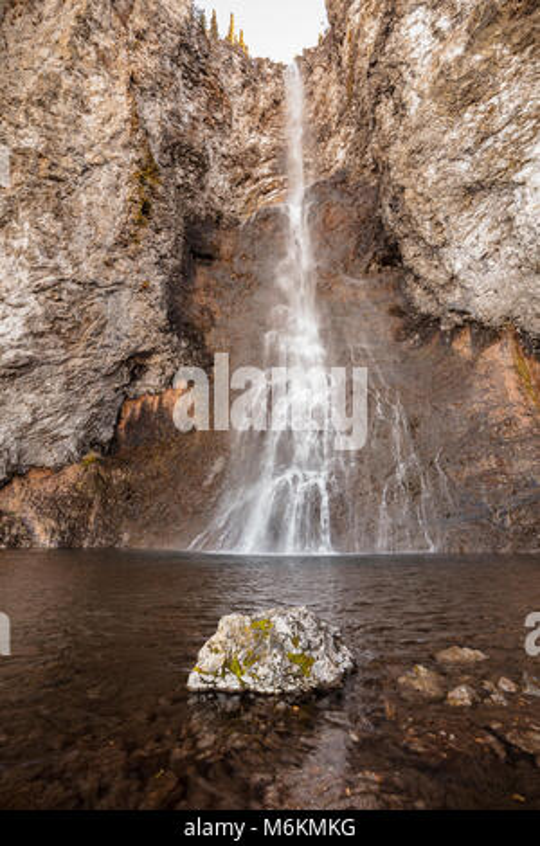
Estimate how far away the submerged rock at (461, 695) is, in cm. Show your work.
Edges: (446, 695), (476, 695)
Real size ≈ 23.8 cm
Size in the image = 476 − 446 = 30 px
Focal length ≈ 450 px
Distance from the camera = focal length × real size / size in the image = 450 × 23.8 / 30 = 357.0 cm
